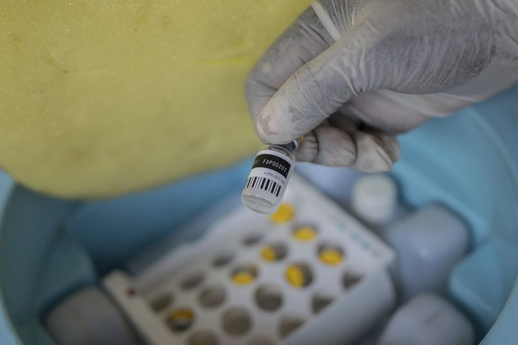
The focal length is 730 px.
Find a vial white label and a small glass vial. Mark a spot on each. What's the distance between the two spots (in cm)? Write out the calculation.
Vial white label: at (270, 173), depth ≈ 29.8 cm
Small glass vial: at (269, 177), depth ≈ 29.7 cm
Offset in the image plane ≈ 0.2 cm
Depth offset = 29.8 - 29.7 = 0.1 cm
Distance = sqrt(offset in the image plane^2 + depth offset^2) = sqrt(0.2^2 + 0.1^2) = 0.2 cm
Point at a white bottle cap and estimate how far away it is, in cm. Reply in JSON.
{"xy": [375, 198], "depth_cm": 43.4}
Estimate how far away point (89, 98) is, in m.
0.351
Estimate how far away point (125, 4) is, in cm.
32.4
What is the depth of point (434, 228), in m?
0.412
